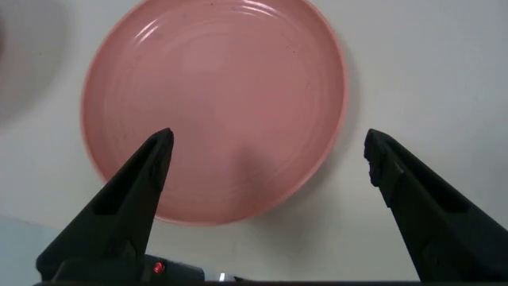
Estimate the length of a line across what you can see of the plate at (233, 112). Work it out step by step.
True span: about 16.9 cm
Endpoints: (82, 112), (344, 112)
Span in the image = 344 - 82 = 262 px
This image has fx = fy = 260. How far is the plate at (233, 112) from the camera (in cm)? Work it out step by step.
Distance = focal length * true span / span in the image = 260 * 16.9 / 262 = 16.8 cm
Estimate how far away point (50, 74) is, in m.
0.21
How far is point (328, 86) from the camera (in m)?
0.15
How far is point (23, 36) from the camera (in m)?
0.22
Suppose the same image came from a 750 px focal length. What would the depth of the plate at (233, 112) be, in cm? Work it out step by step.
Distance = focal length * true span / span in the image = 750 * 16.9 / 262 = 48.4 cm
